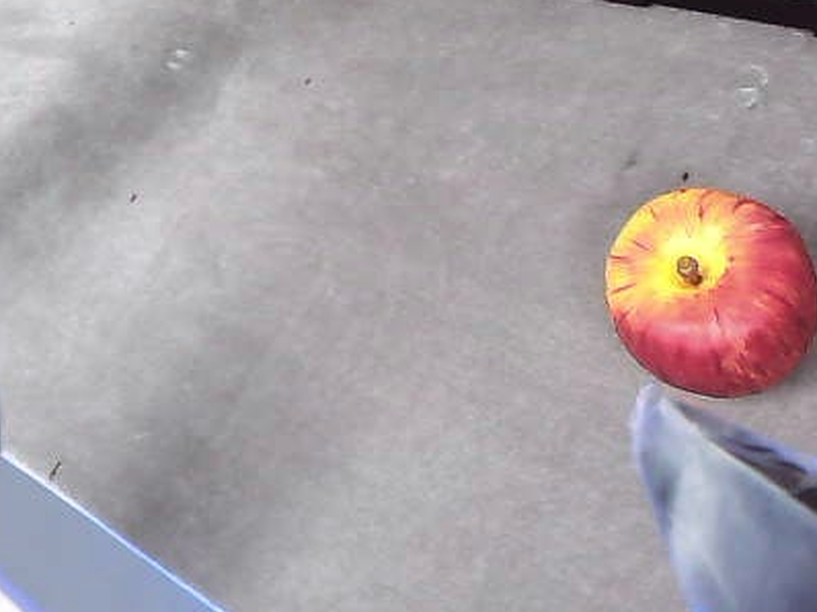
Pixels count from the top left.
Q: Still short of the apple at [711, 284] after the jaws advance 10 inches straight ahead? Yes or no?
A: No.
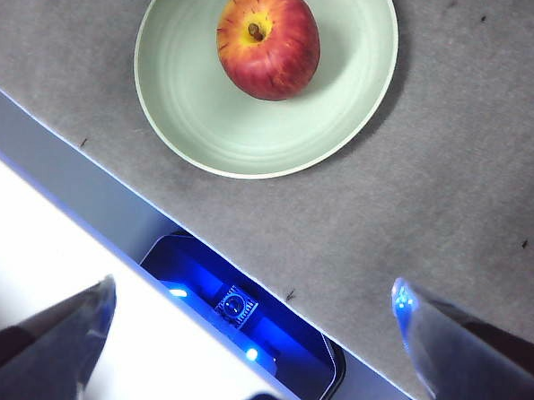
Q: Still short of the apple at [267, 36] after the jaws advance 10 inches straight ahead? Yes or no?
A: No.
